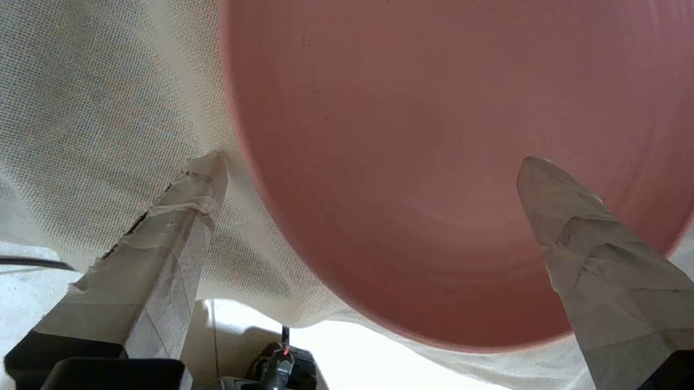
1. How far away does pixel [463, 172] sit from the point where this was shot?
15.5 centimetres
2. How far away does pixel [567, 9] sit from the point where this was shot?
16.3 centimetres
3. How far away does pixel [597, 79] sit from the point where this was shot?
17.1 centimetres
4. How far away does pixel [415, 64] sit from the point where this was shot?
14.3 centimetres
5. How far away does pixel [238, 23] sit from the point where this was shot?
10.7 centimetres
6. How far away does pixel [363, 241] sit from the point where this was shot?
13.7 centimetres
